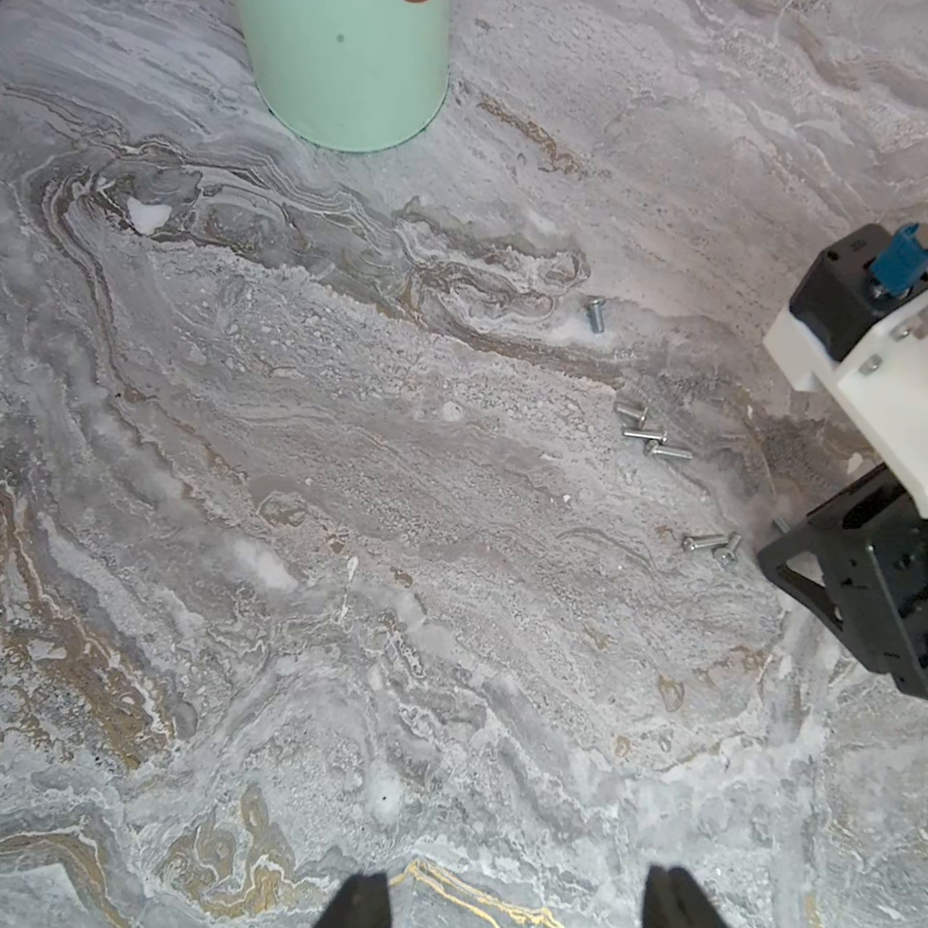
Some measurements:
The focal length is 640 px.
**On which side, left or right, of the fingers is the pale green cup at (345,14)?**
left

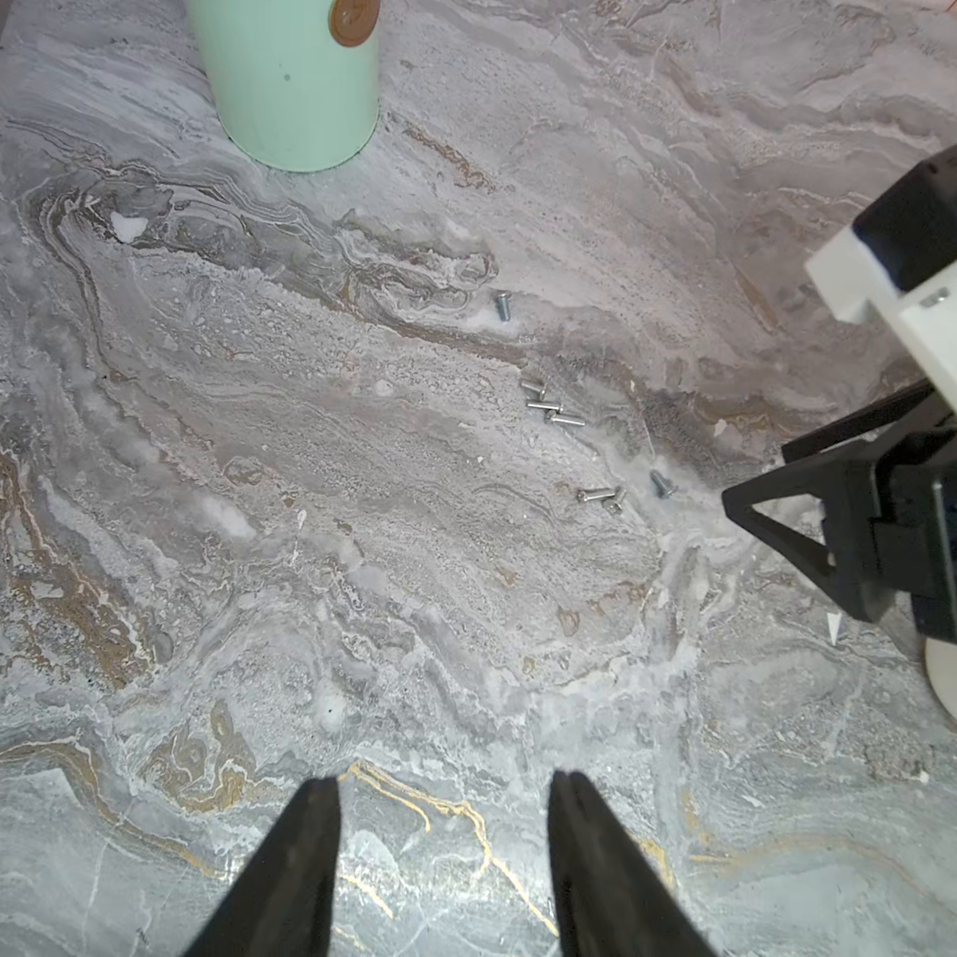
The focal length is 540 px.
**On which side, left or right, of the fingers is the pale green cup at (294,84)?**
left

